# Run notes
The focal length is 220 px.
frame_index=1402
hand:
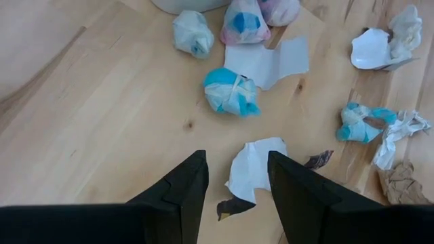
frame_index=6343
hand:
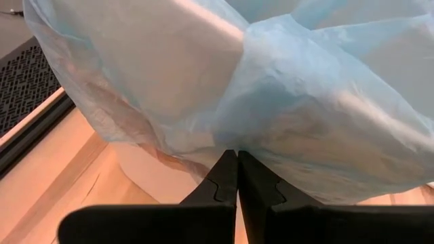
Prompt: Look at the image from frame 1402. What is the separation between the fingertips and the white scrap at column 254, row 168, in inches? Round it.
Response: approx 5 inches

